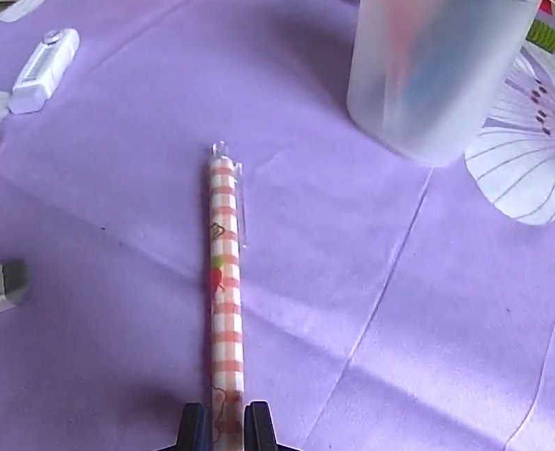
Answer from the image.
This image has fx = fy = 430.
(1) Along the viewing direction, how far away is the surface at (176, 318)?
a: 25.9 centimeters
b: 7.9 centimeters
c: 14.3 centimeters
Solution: c: 14.3 centimeters
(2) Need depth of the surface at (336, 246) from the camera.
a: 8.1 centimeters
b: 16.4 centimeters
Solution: b: 16.4 centimeters
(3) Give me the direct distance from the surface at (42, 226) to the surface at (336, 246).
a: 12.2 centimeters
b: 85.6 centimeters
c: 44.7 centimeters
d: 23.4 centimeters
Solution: a: 12.2 centimeters
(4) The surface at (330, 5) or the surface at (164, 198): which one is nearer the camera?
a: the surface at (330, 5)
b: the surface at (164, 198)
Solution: b: the surface at (164, 198)
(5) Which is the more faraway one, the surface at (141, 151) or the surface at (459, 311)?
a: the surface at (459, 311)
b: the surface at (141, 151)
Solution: b: the surface at (141, 151)
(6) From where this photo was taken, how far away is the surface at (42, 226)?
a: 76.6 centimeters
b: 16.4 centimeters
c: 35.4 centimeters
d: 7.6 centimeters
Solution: b: 16.4 centimeters
